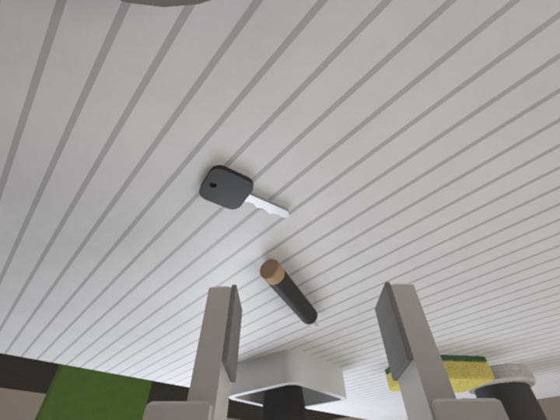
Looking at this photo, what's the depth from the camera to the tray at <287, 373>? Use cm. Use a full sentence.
The distance from the camera to the tray at <287, 373> is 33.7 cm.
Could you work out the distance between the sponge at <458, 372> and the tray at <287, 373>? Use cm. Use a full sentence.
The estimated distance from the tray at <287, 373> to the sponge at <458, 372> is 21.2 cm.
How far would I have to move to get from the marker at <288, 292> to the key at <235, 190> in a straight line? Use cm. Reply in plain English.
Straight-line distance, the marker at <288, 292> to the key at <235, 190>: 9.9 cm.
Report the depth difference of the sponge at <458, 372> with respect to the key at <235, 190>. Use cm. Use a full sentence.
The distance from the camera to the sponge at <458, 372> exceeds that to the key at <235, 190> by 20.0 cm.
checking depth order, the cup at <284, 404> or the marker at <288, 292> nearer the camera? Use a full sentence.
Of the cup at <284, 404> and the marker at <288, 292>, the shallower in depth is the marker.
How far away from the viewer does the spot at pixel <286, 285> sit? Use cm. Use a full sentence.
The z-distance from the camera to the spot at pixel <286, 285> is 21.8 cm.
